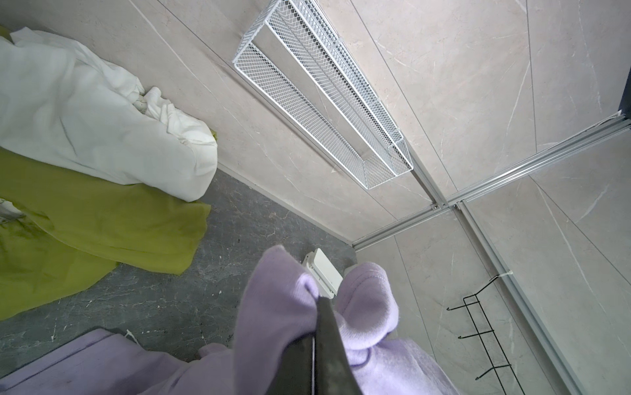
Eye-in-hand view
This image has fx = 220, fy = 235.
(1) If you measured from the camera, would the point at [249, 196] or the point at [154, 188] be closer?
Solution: The point at [154, 188].
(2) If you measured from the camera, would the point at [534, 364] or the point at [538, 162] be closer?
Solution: The point at [534, 364].
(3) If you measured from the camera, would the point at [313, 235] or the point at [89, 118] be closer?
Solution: The point at [89, 118].
